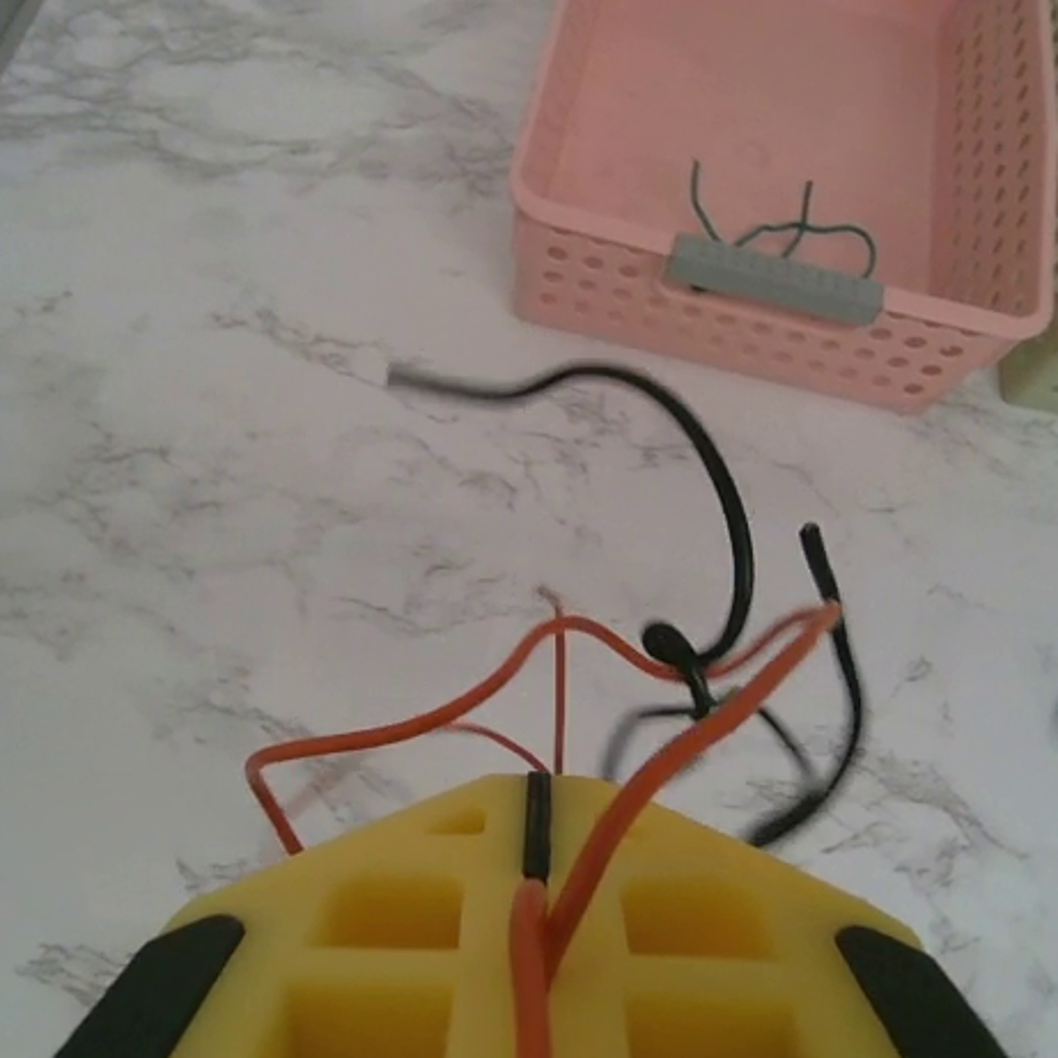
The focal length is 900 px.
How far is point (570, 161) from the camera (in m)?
0.440
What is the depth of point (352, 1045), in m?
0.061
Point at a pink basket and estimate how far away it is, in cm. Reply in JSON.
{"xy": [909, 109], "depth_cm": 47.4}
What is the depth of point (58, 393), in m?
0.373
